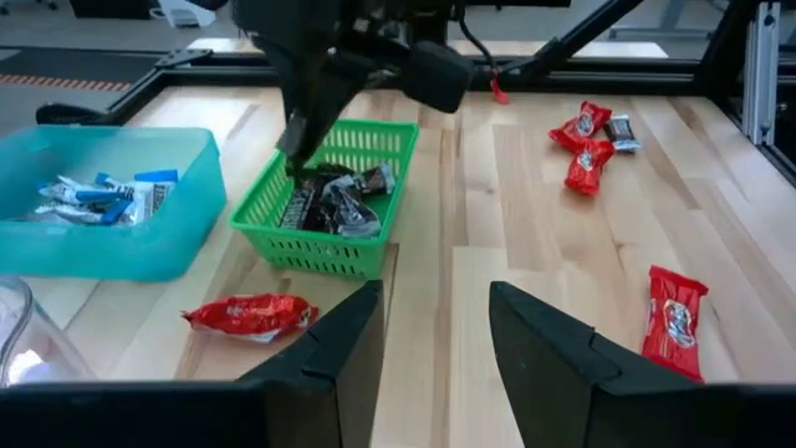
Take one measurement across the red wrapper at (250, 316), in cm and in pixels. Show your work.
True span ≈ 2.8 cm
Endpoints: (250, 296), (250, 339)
Span in the image = 339 - 296 = 43 px
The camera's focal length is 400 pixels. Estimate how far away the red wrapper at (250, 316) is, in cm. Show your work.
Distance from the camera = focal length × true span / span in the image = 400 × 2.8 / 43 = 26.0 cm
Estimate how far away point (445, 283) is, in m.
0.305
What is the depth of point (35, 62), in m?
2.828
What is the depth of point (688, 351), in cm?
24.8
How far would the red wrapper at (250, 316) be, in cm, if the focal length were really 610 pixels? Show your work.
Distance from the camera = focal length × true span / span in the image = 610 × 2.8 / 43 = 39.7 cm
